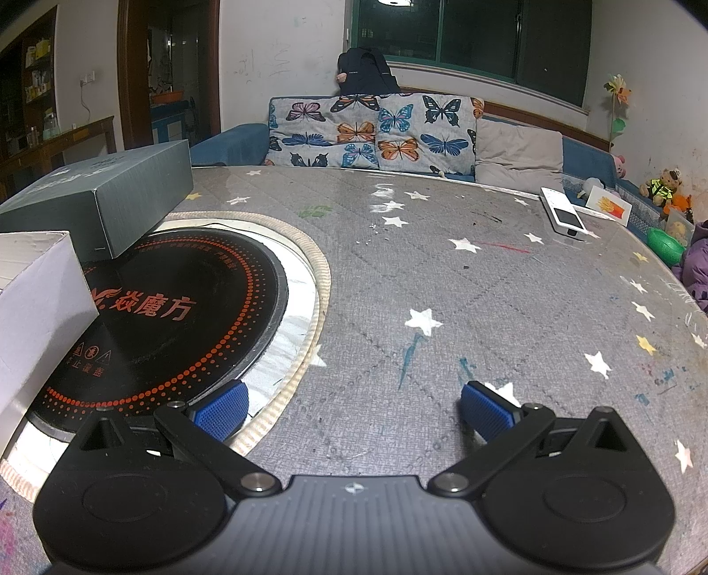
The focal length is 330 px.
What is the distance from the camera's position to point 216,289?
22.3cm

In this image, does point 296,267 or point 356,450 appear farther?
point 296,267

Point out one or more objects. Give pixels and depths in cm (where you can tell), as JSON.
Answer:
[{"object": "round black induction cooktop", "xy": [177, 319], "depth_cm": 19.6}, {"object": "green bowl", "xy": [664, 243]}, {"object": "white open box", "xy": [36, 310]}]

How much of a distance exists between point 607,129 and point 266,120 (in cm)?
257.7

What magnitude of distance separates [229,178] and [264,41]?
1.805 meters

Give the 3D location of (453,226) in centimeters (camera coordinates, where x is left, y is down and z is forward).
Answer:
(-10.1, -7.9, 31.6)

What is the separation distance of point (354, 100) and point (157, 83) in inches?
105.89

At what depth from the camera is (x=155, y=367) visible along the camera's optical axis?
0.538 feet

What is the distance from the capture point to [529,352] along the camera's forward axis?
0.182m

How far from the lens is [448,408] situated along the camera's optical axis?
15.0 centimetres

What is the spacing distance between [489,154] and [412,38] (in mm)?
1317

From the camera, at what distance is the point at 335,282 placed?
229 mm

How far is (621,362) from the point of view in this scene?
0.570 ft

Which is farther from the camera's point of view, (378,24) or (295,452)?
(378,24)

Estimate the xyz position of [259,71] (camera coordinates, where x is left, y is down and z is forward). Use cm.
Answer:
(57.4, -143.9, 160.0)

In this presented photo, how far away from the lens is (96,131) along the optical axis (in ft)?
5.132

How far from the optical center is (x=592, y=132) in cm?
194.1

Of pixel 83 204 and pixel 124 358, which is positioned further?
pixel 83 204
